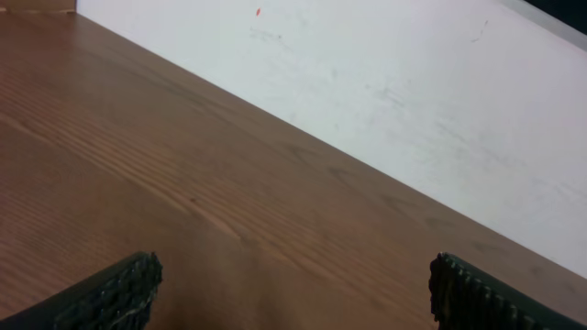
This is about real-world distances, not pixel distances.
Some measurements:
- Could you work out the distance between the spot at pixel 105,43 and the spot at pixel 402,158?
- 61.0 centimeters
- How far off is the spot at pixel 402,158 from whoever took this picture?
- 60.9 centimeters
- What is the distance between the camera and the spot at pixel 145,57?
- 57.5 centimeters
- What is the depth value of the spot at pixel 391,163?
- 61.8 centimeters
